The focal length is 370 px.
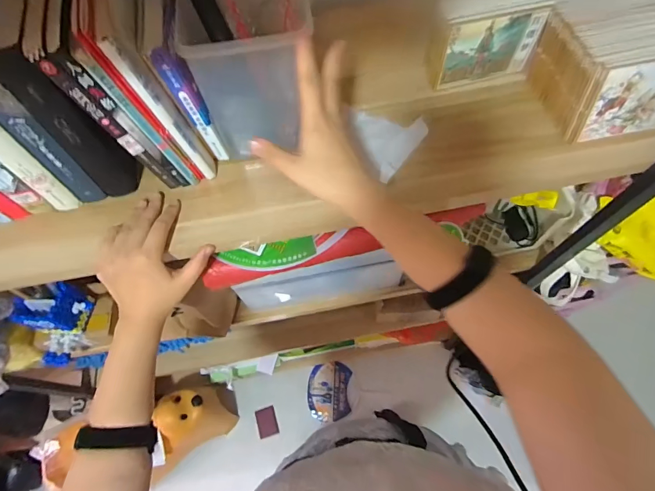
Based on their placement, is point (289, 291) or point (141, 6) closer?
point (141, 6)

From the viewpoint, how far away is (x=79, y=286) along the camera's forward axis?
0.668 metres

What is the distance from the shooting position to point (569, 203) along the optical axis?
2.250 ft

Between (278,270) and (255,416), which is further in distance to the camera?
(255,416)

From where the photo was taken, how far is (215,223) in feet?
1.605

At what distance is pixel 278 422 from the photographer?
1475 millimetres

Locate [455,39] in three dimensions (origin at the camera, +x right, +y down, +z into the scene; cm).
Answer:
(16.2, -26.1, 47.0)

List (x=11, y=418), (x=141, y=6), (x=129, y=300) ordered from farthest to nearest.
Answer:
(x=11, y=418)
(x=129, y=300)
(x=141, y=6)

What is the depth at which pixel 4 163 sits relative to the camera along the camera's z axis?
1.306ft

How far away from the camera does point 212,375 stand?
4.588 feet

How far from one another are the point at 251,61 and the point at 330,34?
35.1 centimetres

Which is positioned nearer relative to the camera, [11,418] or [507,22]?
[507,22]

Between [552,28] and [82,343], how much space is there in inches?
36.70

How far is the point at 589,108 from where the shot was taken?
44.3cm

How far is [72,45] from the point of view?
1.029ft

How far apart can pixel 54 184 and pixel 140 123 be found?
150 mm

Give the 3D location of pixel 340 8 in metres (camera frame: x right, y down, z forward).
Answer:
(0.024, -0.430, 0.674)

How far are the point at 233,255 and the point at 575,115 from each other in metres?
0.466

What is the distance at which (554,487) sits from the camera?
9.71 inches

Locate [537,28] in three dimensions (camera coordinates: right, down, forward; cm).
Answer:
(27.5, -28.5, 48.5)

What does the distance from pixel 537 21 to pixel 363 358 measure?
1271 millimetres

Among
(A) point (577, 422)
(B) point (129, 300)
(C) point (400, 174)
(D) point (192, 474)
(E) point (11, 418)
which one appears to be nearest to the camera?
(A) point (577, 422)

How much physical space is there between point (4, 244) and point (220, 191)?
0.283 metres
